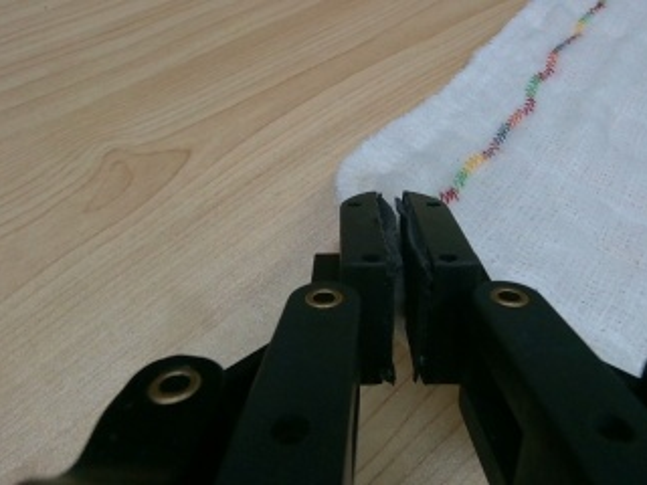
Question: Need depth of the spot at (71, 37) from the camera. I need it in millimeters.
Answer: 186 mm from the camera.

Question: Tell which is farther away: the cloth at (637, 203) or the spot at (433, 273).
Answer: The cloth at (637, 203).

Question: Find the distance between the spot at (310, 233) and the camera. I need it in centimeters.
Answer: 14.0 cm.

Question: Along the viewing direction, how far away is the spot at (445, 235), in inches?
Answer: I'd say 3.5 in.

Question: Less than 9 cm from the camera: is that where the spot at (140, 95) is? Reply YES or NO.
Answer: NO.

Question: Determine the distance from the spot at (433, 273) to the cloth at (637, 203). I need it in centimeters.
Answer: I get 10.6 cm.

